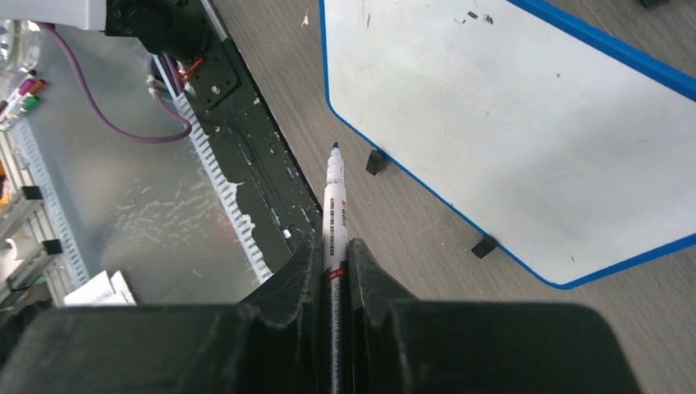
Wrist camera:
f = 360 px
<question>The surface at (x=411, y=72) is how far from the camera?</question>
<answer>It's about 26.0 cm away.</answer>
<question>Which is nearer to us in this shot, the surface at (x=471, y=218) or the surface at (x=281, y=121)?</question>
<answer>Going with the surface at (x=471, y=218).</answer>
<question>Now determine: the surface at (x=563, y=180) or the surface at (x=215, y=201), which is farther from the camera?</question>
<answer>The surface at (x=215, y=201), it's more distant.</answer>
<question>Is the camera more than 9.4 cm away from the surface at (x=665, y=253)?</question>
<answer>yes</answer>
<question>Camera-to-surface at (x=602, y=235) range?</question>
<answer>23.9 cm.</answer>
